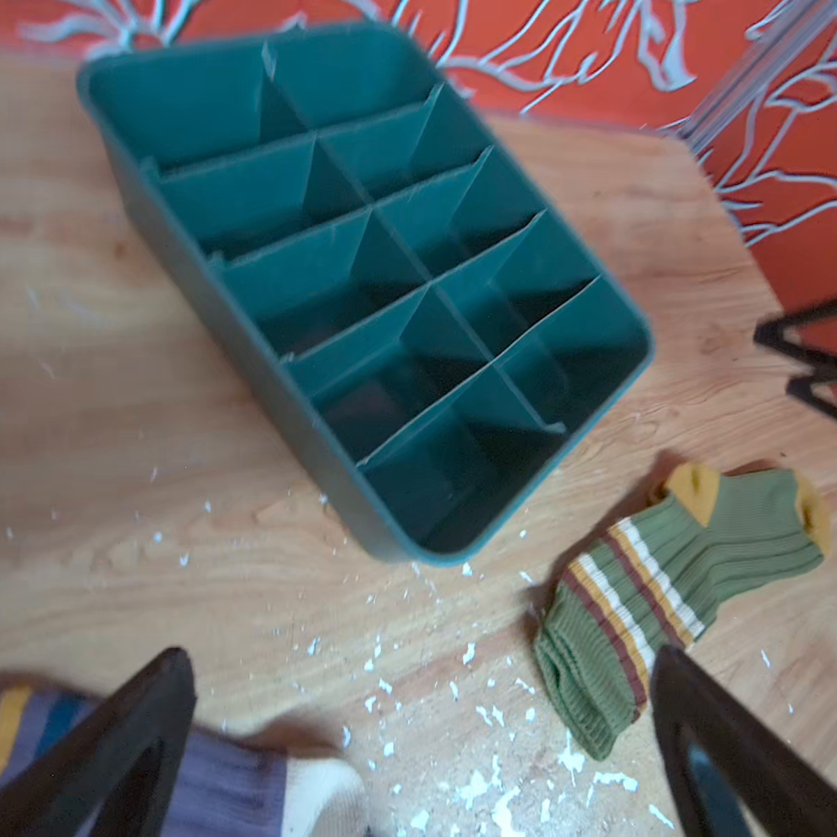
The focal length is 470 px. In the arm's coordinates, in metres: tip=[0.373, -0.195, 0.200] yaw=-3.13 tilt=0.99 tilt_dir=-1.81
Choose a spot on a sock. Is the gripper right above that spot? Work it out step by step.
Sock: pixel (725, 533)
Spot straight below the gripper: (291, 669)
Gap right in the picture: about 0.331 m
Gap up in the picture: about 0.085 m
Picture right, in the arm's axes = (cos(yaw), sin(yaw)) = (cos(-3.13), sin(-3.13)) = (-1.000, -0.012)
Picture up, in the arm's axes = (-sin(yaw), cos(yaw)) = (0.012, -1.000)
Move = gap right * picture right + gap up * picture up = 0.331 * (-1.000, -0.012) + 0.085 * (0.012, -1.000) = (-0.330, -0.089) m
Target = tip + move = (0.373, -0.195) + (-0.330, -0.089) = (0.043, -0.284) m
Length of the move = sqrt((-0.330)^2 + (-0.089)^2) = 0.342 m
Lined up (within 0.02 m)? 0.342 >= 0.02, so no
